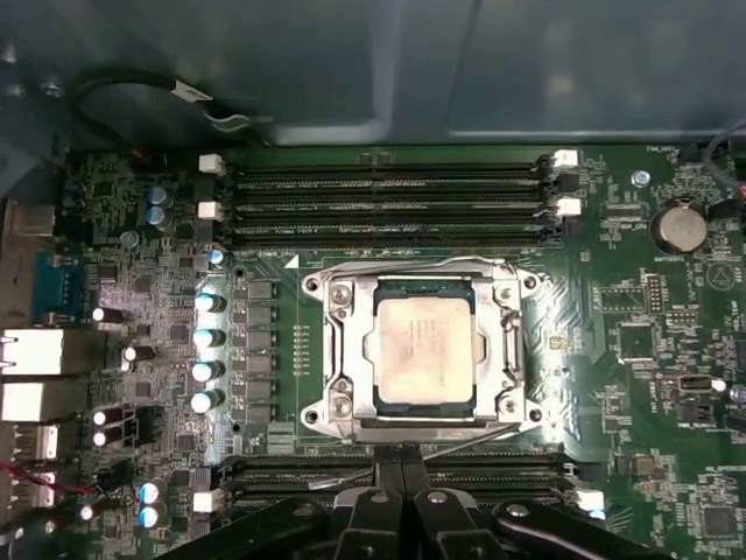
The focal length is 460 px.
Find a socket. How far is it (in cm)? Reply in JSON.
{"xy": [466, 261], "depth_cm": 20.0}
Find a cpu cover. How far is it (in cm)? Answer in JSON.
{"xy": [356, 350], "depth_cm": 19.1}
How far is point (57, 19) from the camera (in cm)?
12.8
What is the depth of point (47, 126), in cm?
16.0
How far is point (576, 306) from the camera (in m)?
0.199
